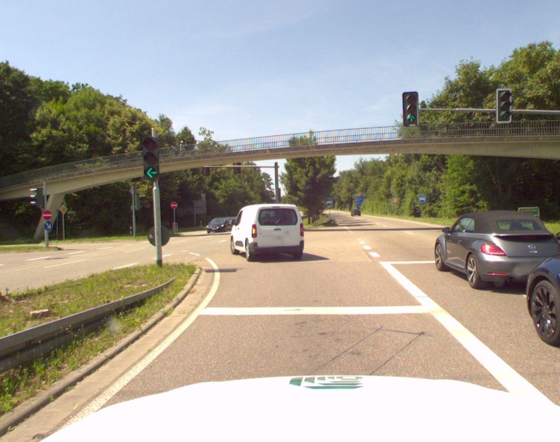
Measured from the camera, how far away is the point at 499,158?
113ft

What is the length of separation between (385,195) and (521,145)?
5019 centimetres

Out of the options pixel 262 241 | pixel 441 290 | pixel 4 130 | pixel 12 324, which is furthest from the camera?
pixel 4 130

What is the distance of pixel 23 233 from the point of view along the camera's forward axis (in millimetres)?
47044

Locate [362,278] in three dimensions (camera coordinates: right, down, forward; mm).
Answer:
(1912, 1285, 10142)

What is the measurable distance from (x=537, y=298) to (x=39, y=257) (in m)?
23.2

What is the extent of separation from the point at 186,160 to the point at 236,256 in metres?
22.3

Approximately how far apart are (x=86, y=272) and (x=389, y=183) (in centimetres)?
6899

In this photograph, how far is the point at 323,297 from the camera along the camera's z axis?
7942mm

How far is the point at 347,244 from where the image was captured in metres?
20.4

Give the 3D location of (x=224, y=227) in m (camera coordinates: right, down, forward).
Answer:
(-5.16, 0.63, 44.23)

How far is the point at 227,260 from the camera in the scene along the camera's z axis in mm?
14926

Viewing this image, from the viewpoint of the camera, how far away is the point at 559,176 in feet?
128

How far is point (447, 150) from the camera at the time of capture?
3000cm

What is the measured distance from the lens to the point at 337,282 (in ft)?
31.3

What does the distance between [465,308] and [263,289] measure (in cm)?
394

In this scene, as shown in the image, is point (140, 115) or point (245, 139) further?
point (140, 115)

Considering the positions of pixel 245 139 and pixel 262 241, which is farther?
pixel 245 139

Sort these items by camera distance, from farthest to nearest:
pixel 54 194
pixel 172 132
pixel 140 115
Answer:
pixel 172 132, pixel 140 115, pixel 54 194

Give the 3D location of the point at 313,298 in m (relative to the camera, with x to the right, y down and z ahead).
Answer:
(0.62, 1.33, 7.84)

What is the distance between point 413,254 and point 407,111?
20.3 ft

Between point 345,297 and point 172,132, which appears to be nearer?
point 345,297

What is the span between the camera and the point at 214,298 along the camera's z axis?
26.7ft
